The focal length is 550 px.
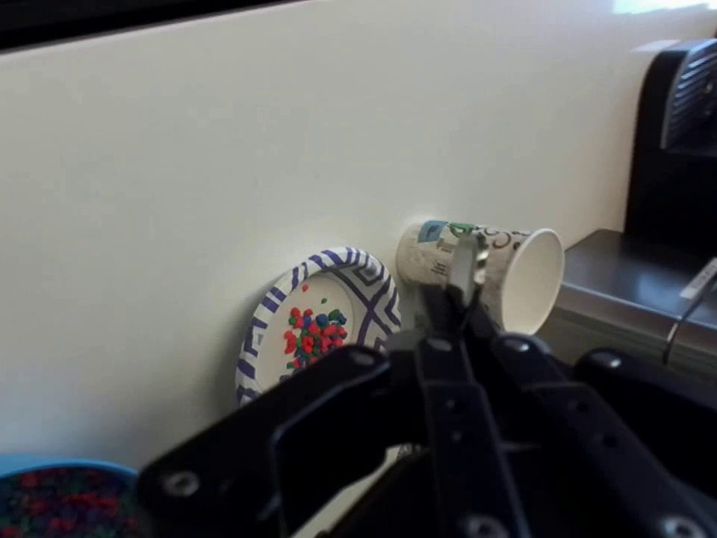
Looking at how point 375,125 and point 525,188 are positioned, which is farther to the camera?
point 525,188

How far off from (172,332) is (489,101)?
345 mm

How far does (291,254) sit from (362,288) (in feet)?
0.22

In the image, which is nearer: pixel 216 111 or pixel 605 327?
pixel 216 111

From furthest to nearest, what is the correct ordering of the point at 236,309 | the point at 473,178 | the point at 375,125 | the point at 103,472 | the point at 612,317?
the point at 612,317
the point at 473,178
the point at 375,125
the point at 236,309
the point at 103,472

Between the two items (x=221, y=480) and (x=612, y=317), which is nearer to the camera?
(x=221, y=480)

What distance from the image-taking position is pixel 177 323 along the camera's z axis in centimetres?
33.9

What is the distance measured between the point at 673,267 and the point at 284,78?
511mm

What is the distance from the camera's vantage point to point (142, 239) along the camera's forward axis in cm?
30.8

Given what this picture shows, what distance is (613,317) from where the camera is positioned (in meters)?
0.57

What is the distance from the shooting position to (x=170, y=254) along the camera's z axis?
0.32 meters

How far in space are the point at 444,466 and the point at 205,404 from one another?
320 mm

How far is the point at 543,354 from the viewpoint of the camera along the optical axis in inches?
5.05

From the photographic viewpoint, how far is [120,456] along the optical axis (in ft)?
1.10

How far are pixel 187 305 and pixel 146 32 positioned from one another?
6.17 inches

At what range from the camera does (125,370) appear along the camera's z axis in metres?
0.32

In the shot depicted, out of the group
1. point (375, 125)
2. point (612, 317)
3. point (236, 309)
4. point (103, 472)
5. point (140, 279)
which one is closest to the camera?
point (103, 472)

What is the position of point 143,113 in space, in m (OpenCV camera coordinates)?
(-0.114, -0.083, 0.289)

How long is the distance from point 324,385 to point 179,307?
0.813ft

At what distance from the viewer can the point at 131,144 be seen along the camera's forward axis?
0.951 feet

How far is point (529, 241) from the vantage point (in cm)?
39.1

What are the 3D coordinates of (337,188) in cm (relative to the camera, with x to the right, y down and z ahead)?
(-1.5, -5.9, 40.2)

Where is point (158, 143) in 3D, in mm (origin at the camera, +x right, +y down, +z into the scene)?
(-110, -69, 299)
